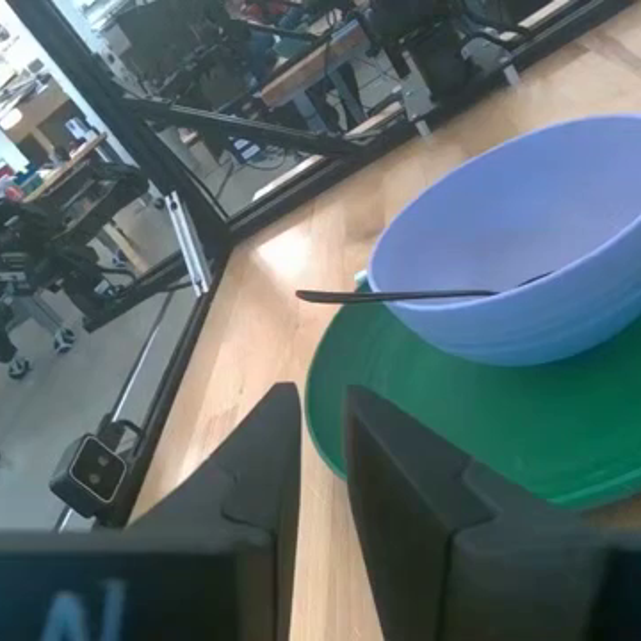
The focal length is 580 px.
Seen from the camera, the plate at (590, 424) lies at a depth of 258mm.
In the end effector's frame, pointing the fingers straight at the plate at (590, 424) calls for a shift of 131mm right and 79mm down.
